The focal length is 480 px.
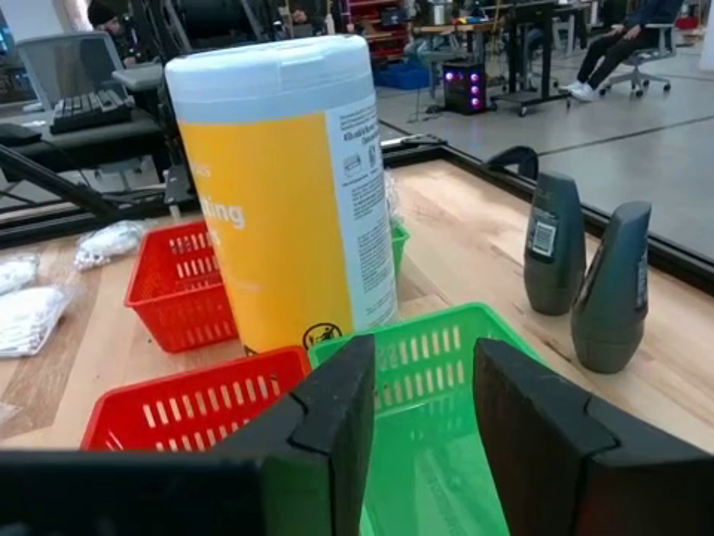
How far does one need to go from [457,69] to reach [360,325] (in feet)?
15.79

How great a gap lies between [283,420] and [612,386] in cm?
29.3

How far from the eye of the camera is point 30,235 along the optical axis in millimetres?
659

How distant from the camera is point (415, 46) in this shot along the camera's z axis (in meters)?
4.65

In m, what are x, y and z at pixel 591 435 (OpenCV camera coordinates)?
(0.030, 0.022, 0.061)

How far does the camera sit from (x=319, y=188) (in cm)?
24.3

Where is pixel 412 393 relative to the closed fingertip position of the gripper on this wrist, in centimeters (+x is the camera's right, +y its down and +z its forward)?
(2.0, 6.0, 19.3)

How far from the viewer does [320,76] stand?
0.725ft

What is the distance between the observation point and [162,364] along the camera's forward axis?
37.9cm

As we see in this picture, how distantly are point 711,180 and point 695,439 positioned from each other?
3319 mm

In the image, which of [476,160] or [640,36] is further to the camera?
[640,36]

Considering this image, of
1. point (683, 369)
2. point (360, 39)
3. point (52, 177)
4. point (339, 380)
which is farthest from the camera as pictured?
point (52, 177)

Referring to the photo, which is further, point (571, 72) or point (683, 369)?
point (571, 72)

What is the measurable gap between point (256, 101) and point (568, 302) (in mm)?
272

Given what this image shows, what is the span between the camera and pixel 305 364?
10.65 inches

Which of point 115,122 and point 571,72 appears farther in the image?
point 571,72

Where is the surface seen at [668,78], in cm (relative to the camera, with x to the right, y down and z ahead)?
(340.7, -207.3, 506.4)

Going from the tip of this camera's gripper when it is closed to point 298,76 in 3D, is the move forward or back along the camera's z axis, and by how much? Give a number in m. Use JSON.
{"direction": "forward", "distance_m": 0.109}

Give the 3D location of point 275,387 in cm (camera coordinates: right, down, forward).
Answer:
(-4.7, 7.0, 28.3)

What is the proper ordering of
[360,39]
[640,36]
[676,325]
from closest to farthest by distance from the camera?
[360,39], [676,325], [640,36]

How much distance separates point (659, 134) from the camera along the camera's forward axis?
3.71m

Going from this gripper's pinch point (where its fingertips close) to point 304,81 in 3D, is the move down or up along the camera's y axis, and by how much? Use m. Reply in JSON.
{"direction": "up", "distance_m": 0.103}

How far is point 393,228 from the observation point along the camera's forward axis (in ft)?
1.35

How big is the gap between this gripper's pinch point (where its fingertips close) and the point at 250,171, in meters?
0.16

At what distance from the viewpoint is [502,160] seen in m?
0.65

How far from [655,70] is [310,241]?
6.48 meters

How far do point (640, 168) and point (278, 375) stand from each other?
3547mm
